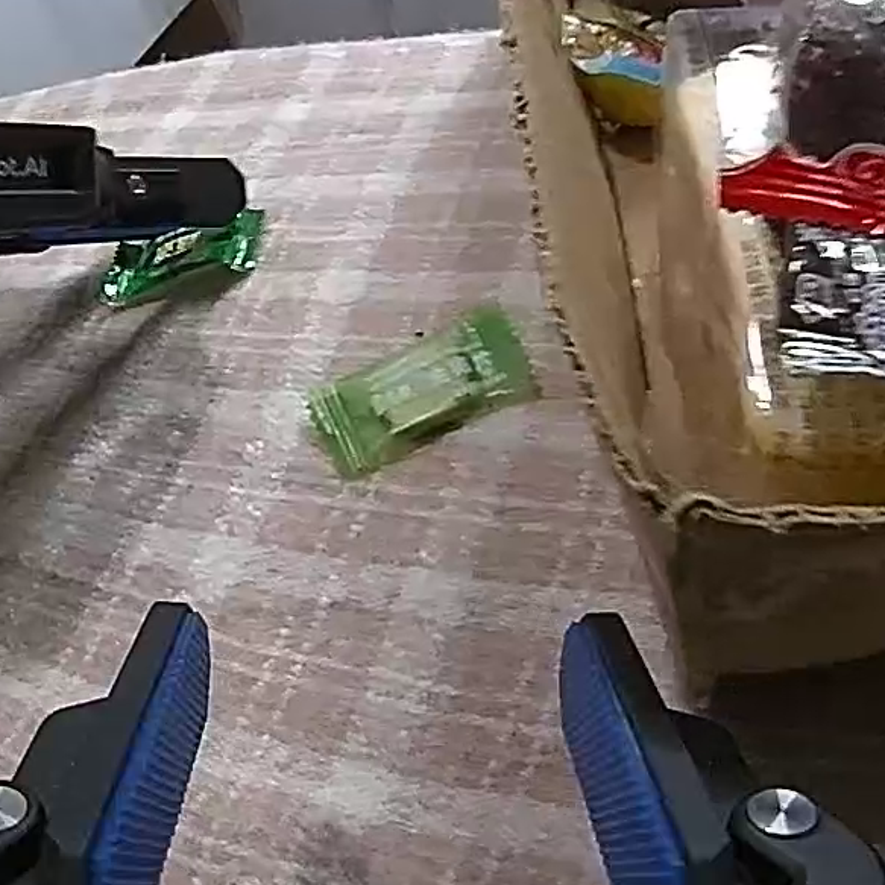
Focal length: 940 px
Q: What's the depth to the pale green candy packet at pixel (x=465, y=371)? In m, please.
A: I'd estimate 0.194 m.
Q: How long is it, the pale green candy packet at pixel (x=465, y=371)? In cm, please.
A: 4.7 cm end to end.
